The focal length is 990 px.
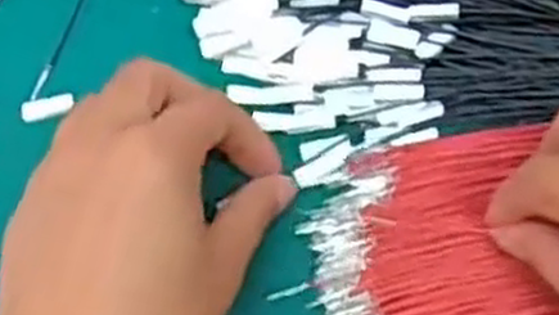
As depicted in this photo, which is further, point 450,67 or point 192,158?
point 450,67

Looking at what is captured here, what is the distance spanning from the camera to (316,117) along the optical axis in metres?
0.384

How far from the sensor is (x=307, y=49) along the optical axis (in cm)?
38.1

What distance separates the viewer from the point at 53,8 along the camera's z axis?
1.403 ft

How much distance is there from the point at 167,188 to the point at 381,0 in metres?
0.125

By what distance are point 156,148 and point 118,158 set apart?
0.012m

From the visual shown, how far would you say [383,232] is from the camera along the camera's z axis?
14.01 inches

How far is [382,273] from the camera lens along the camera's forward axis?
34.9cm

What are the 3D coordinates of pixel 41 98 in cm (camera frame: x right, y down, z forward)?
(-9.4, -2.4, 41.0)

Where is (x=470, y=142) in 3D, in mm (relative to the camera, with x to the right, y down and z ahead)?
(74, -6, 377)

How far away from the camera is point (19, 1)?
433mm

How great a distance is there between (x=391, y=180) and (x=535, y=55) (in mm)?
78

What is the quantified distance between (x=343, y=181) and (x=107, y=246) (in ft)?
0.342

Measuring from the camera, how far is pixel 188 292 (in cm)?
31.0

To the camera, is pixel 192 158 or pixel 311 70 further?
pixel 311 70

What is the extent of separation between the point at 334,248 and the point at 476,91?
8.4 centimetres

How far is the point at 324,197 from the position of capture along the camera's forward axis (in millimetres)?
373

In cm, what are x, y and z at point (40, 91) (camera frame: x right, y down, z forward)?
(-9.5, -2.7, 41.1)

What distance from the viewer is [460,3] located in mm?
385

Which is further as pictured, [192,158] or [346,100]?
[346,100]

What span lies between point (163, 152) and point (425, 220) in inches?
4.01
